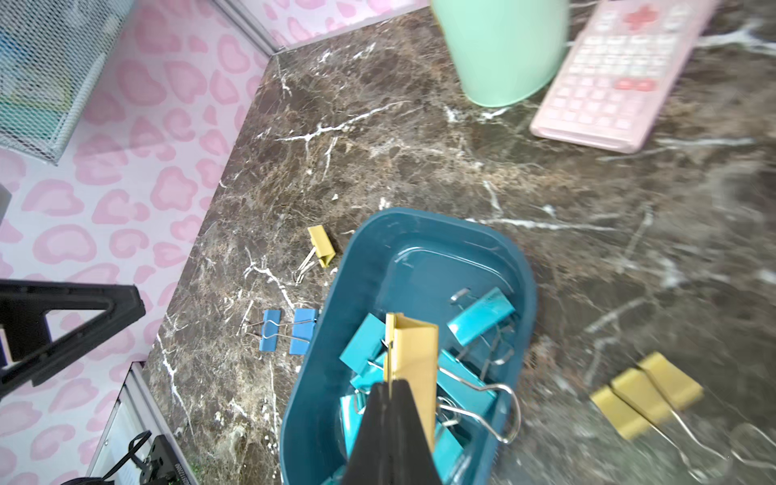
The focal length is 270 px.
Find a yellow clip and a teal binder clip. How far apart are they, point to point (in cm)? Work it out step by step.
Yellow clip: pixel (324, 249), depth ≈ 34.3 cm
Teal binder clip: pixel (491, 308), depth ≈ 21.7 cm
Gap across the image ≈ 16.6 cm
Depth gap = 34.3 - 21.7 = 12.6 cm
Distance = sqrt(gap across the image^2 + depth gap^2) = sqrt(16.6^2 + 12.6^2) = 20.8 cm
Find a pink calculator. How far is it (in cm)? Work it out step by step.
Pixel: (631, 49)
Edge pixels: (575, 40), (669, 90)
Size in pixels = sqrt((669 - 575)^2 + (90 - 40)^2) = 106 px
True size ≈ 8.8 cm
Depth = focal length * true size / size in pixels = 270 * 8.8 / 106 = 22.4 cm
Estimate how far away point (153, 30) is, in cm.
50.6
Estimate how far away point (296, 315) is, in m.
0.336
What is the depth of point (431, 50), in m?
0.365
